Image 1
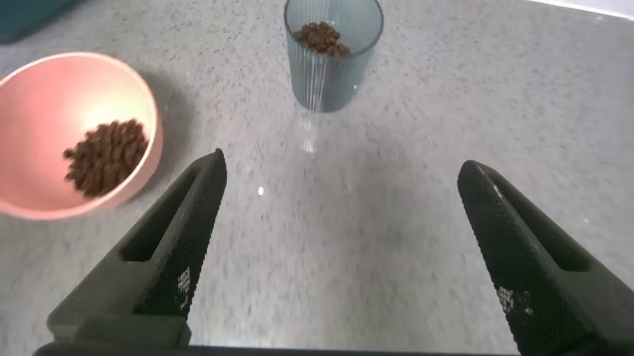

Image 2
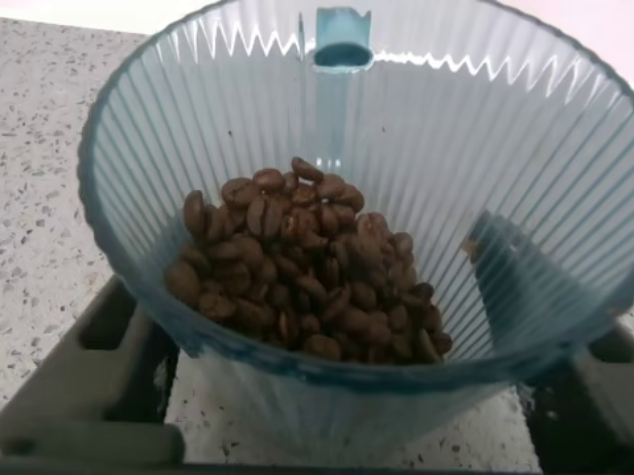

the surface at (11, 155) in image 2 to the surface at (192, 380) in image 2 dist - 13 centimeters
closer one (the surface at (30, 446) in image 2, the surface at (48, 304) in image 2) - the surface at (30, 446) in image 2
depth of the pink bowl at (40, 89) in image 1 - 29 centimeters
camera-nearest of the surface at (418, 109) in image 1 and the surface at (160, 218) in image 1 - the surface at (160, 218) in image 1
